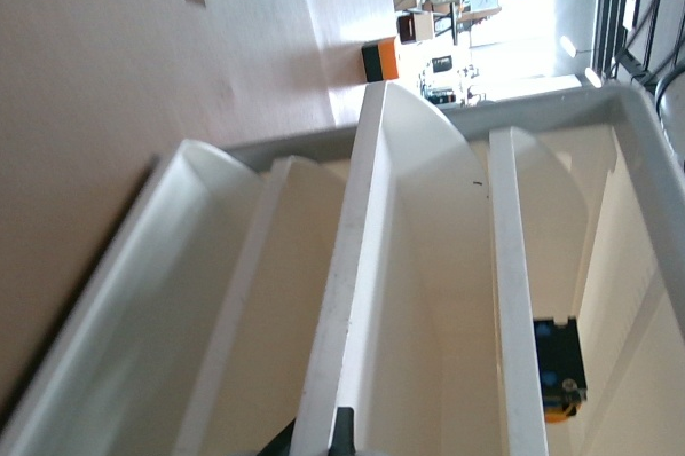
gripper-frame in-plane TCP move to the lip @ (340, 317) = Right: 0.7 centimeters, then up: 4.3 centimeters
